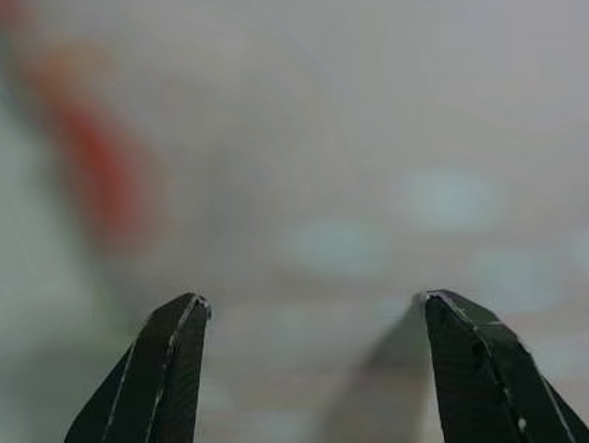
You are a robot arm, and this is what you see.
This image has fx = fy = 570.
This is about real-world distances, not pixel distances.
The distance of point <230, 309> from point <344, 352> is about 2.5 cm.
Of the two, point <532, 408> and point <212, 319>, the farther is point <212, 319>.
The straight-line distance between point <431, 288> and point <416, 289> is 0.3 cm.
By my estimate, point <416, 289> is 10.9 cm from the camera.
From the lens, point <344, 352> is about 11.4 cm away.
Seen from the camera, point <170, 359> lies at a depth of 8.3 cm.
